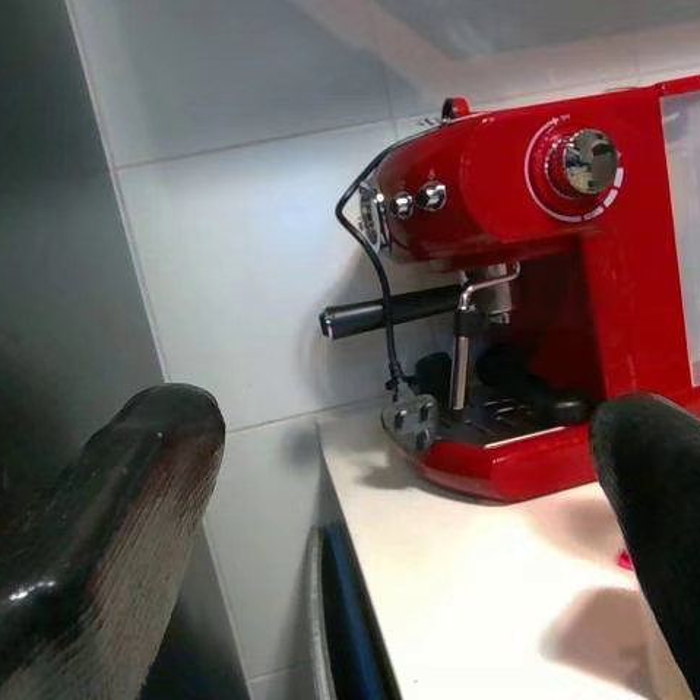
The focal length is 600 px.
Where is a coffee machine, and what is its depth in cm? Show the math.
Pixel: (569, 211)
Edge pixels: (512, 109), (529, 497)
Apparent span = √((529 - 512)² + (497 - 109)²) = 388 px
Real span ≈ 27.0 cm
Distance = focal length · real span / apparent span = 600 · 27.0 / 388 = 41.8 cm
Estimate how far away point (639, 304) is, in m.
0.435
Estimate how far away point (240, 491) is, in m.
0.624
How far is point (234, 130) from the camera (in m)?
0.575
